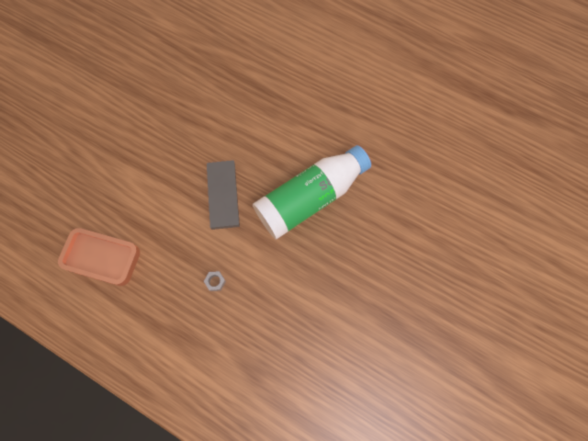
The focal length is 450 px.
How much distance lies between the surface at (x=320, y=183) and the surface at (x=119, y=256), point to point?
23 cm.
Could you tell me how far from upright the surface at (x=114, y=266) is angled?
90°.
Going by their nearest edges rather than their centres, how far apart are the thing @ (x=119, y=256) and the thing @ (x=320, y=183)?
13 cm.
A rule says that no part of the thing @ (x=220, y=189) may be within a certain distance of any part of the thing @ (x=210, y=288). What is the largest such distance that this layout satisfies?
5 cm.
